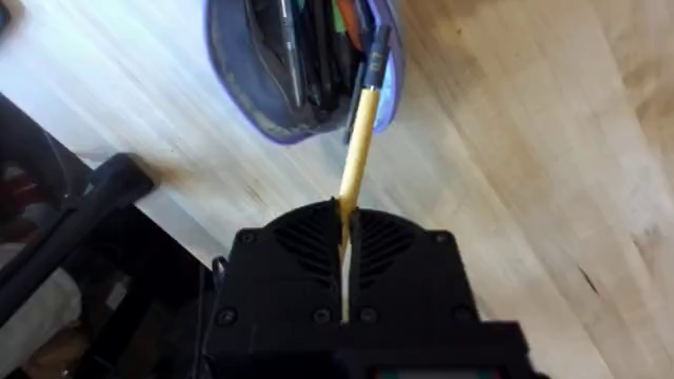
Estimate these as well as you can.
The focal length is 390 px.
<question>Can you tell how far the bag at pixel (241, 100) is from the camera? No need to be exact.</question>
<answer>Approximately 26 centimetres.</answer>
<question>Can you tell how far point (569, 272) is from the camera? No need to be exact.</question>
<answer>Approximately 43 centimetres.</answer>
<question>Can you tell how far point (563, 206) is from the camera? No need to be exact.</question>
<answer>Approximately 39 centimetres.</answer>
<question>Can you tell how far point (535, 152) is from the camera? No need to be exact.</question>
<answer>Approximately 36 centimetres.</answer>
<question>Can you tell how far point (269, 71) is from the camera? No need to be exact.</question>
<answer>Approximately 28 centimetres.</answer>
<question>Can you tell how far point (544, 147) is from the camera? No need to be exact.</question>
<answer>Approximately 36 centimetres.</answer>
